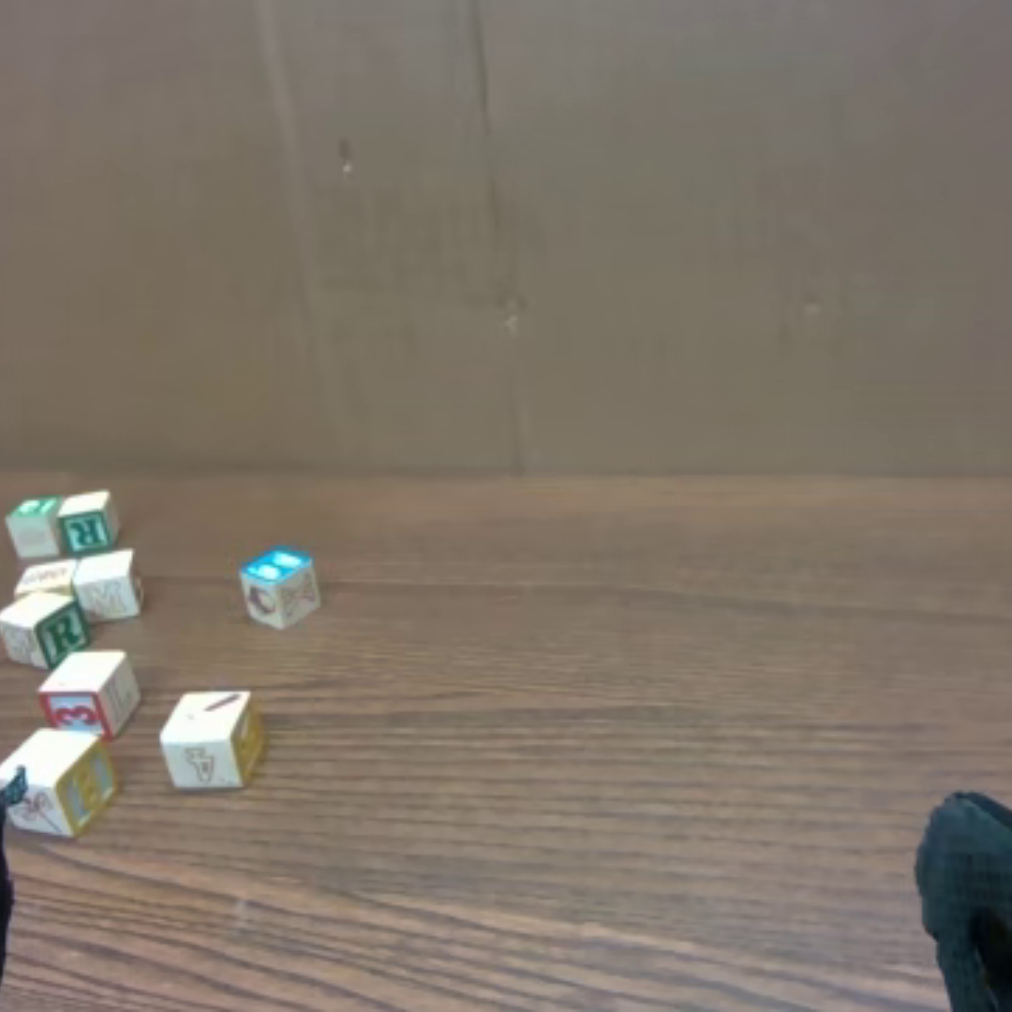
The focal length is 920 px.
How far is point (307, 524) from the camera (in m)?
0.62
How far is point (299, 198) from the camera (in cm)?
62.0
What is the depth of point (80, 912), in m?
0.33
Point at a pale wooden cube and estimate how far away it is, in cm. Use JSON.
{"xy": [74, 785], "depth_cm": 36.6}
